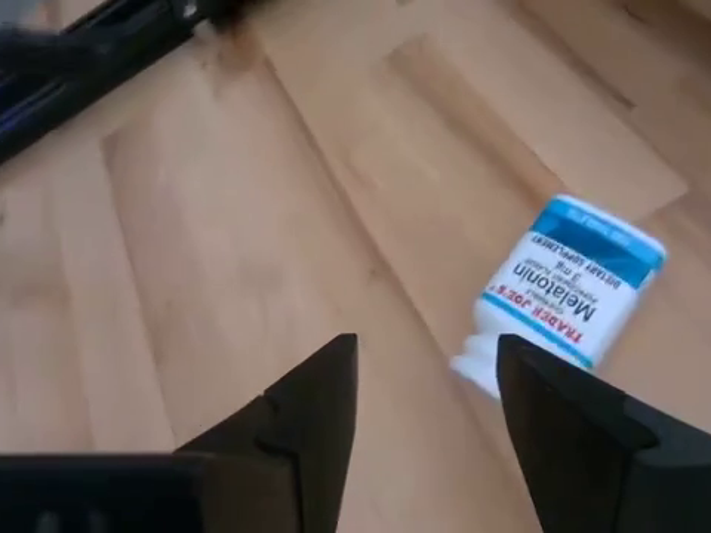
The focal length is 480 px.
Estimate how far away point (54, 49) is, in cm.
33.4
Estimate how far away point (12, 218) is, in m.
0.347
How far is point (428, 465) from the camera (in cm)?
20.2
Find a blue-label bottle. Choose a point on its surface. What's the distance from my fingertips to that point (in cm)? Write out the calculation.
Where the fingertips would meet: pixel (434, 350), depth ~ 10.9 cm
Blue-label bottle: pixel (568, 282), depth ~ 17.6 cm
Ahead = object depth - fingertip depth = 17.6 - 10.9 = 6.7 cm
Right of the fingertips ~ 5.6 cm
Down from the fingertips ~ -1.4 cm
Total distance = sqrt(ahead**2 + right**2 + down**2) = sqrt(6.7**2 + 5.6**2 + (-1.4)**2) = 8.8 cm
